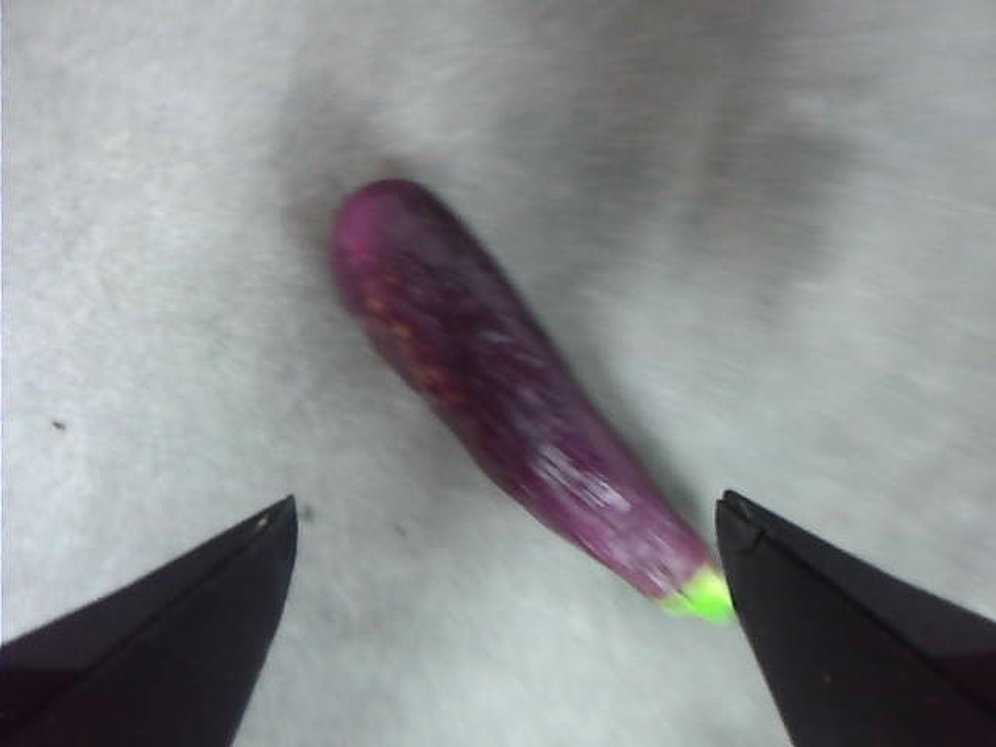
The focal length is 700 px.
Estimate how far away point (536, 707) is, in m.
0.235
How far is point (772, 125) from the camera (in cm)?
23.2
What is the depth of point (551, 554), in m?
0.232
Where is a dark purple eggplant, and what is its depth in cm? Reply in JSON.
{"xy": [433, 302], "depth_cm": 18.5}
